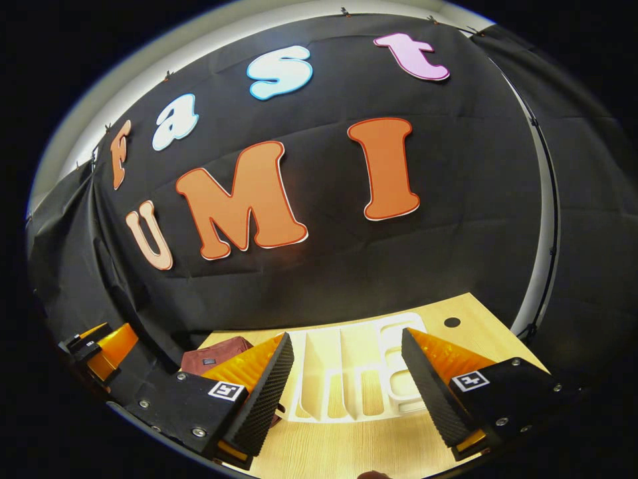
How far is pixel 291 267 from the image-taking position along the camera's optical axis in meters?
0.600

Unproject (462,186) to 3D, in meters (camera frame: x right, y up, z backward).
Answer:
(0.400, 0.174, -0.490)

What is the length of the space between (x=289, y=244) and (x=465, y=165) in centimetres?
55.6

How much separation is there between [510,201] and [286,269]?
0.766 meters

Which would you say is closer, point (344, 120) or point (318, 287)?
point (344, 120)

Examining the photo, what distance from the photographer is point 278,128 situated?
437 mm

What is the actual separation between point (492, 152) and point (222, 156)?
2.464 feet

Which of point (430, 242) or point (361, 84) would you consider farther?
point (430, 242)

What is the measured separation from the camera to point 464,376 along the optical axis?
5.6 cm

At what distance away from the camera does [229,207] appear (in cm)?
52.4

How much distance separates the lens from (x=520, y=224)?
50.2 centimetres

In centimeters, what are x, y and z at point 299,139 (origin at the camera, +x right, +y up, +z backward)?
(-5.1, 26.7, -45.5)

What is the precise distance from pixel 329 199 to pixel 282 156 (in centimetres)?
16.9

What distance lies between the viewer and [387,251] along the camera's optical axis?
573mm

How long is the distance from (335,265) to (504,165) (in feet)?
2.103

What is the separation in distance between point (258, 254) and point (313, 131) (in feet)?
1.289

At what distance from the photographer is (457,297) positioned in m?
0.601

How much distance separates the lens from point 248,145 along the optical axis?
452 mm

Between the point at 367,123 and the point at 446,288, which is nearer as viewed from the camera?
the point at 367,123

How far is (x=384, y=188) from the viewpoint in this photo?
507 millimetres

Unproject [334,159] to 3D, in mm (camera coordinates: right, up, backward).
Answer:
(34, 216, -481)
